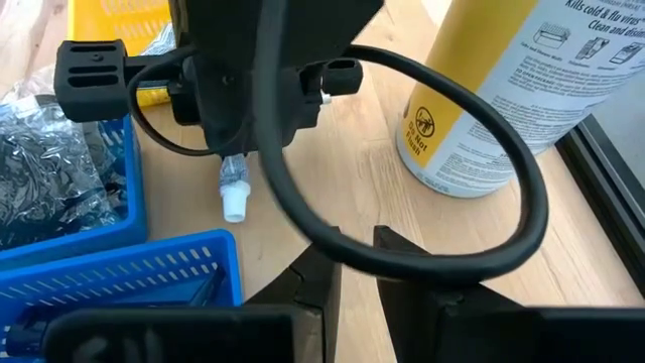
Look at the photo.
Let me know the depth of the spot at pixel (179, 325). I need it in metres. 0.035 m.
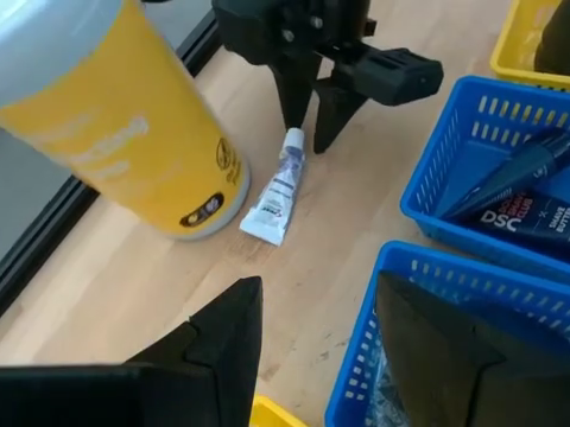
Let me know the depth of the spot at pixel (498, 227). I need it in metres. 0.259 m.
